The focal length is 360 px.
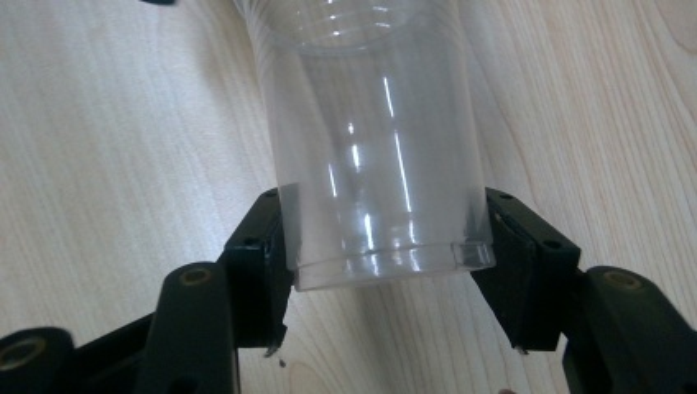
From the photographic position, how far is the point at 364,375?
0.540 feet

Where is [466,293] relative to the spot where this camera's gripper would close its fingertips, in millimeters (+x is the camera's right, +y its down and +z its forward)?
(46, 38, 53)

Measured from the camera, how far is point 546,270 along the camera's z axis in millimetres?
70

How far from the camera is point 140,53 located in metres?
0.151

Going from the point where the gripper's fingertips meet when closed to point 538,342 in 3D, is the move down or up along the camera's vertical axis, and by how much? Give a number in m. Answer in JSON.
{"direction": "down", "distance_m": 0.025}

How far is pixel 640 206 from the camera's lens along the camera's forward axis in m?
0.169

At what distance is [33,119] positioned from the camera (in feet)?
0.492

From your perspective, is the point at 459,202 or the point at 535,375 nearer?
the point at 459,202

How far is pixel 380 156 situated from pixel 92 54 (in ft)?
0.480

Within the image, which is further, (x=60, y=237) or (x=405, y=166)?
(x=60, y=237)

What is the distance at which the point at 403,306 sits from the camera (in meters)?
0.164

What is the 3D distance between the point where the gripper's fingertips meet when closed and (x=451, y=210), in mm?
37

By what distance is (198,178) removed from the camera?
0.509 feet

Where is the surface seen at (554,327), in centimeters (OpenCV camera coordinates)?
(4.4, 2.8, 7.5)

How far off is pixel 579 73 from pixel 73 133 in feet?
0.743

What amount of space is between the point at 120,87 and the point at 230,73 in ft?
0.154

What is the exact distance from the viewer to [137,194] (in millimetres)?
154

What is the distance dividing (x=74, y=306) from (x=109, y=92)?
0.094 m

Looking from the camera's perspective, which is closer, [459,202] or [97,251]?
[459,202]

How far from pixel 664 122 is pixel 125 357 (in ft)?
0.739

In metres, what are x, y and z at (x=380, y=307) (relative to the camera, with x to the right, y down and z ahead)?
(0.015, 0.051, 0.163)

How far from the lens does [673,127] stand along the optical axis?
0.168 m

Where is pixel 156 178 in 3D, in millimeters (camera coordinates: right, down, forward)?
(-83, -8, 154)

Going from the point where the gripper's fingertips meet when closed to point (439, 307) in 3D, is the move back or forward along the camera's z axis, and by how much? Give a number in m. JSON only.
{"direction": "forward", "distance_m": 0.053}
